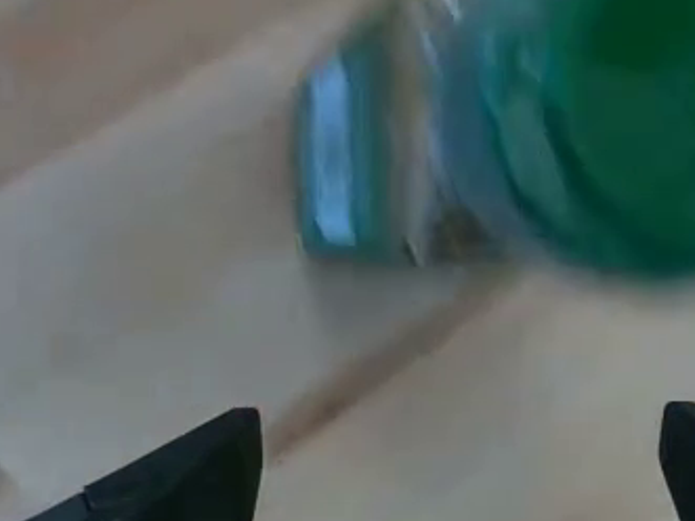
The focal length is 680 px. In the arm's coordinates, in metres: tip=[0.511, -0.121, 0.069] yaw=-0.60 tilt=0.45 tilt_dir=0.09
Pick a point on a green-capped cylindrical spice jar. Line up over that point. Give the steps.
Green-capped cylindrical spice jar: pixel (618, 108)
Where the gripper would land: (340, 374)
Offset right in the picture ≈ -0.001 m
Offset up in the picture ≈ 0.043 m
Picture right, in the arm's axes = (cos(yaw), sin(yaw)) = (cos(-0.60), sin(-0.60)) = (0.825, -0.565)
Picture up, in the arm's axes = (-sin(yaw), cos(yaw)) = (0.565, 0.825)
Move = offset right · picture right + offset up · picture up = -0.001 · (0.825, -0.565) + 0.043 · (0.565, 0.825) = (0.023, 0.036) m
Goal = tip + move = (0.511, -0.121) + (0.023, 0.036) = (0.534, -0.085) m
Length of the move = √(0.023² + 0.036²) = 0.043 m
Lined up before the move (within 0.02 m)? 0.043 ≥ 0.02, so no
